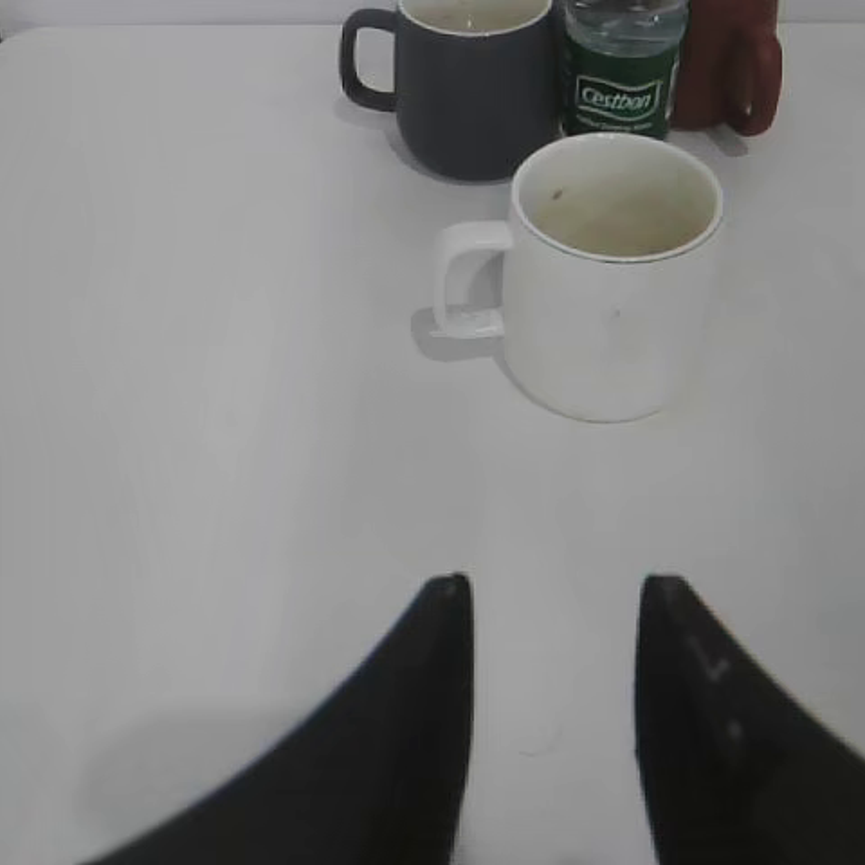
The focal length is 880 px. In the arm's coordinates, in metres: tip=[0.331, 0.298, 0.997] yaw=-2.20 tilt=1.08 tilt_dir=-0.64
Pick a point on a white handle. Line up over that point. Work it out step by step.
White handle: at (464, 238)
Going straight down, the gripper lands: below the image
Gap right in the image: about -0.030 m
Gap up in the image: about 0.216 m
Image right, in the arm's axes = (cos(yaw), sin(yaw)) = (cos(-2.20), sin(-2.20)) = (-0.589, -0.808)
Image up, in the arm's axes = (-sin(yaw), cos(yaw)) = (0.808, -0.589)
Move = gap right * image right + gap up * image up = -0.030 * (-0.589, -0.808) + 0.216 * (0.808, -0.589) = (0.192, -0.103) m
Goal = tip + move = (0.331, 0.298) + (0.192, -0.103) = (0.523, 0.195) m
Distance to move = sqrt(0.192^2 + (-0.103)^2) = 0.218 m
Lined up before the move (within 0.02 m)? 0.218 >= 0.02, so no
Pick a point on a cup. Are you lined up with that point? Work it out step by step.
Cup: at (628, 334)
Going straight down, the gripper lands: below the image
Gap right in the image: about 0.033 m
Gap up in the image: about 0.186 m
Image right, in the arm's axes = (cos(yaw), sin(yaw)) = (cos(-2.20), sin(-2.20)) = (-0.589, -0.808)
Image up, in the arm's axes = (-sin(yaw), cos(yaw)) = (0.808, -0.589)
Move = gap right * image right + gap up * image up = 0.033 * (-0.589, -0.808) + 0.186 * (0.808, -0.589) = (0.131, -0.136) m
Goal = tip + move = (0.331, 0.298) + (0.131, -0.136) = (0.462, 0.162) m
Distance to move = sqrt(0.131^2 + (-0.136)^2) = 0.189 m
Lined up (within 0.02 m)? 0.189 >= 0.02, so no
